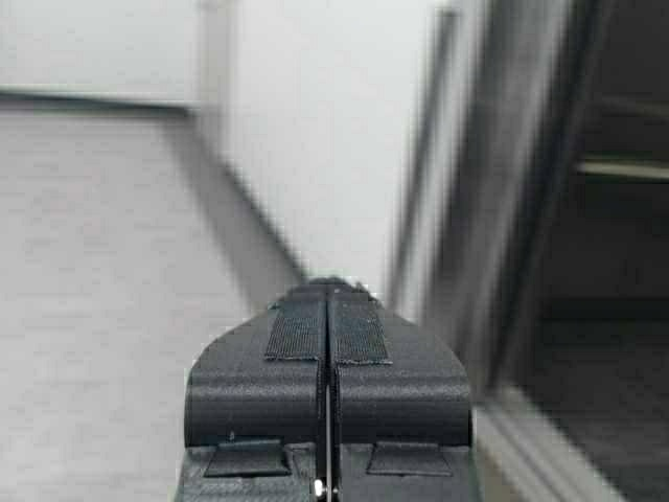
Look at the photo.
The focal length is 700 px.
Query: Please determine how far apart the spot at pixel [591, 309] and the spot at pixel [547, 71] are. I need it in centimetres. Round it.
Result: It's about 100 centimetres.
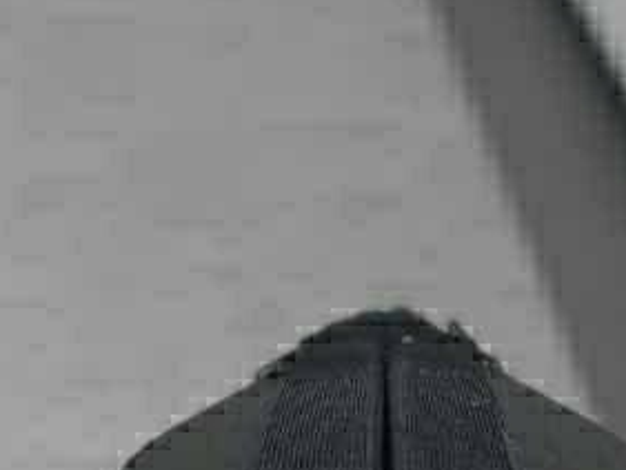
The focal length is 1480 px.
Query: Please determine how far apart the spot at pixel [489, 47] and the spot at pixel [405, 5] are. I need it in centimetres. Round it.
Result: It's about 15 centimetres.
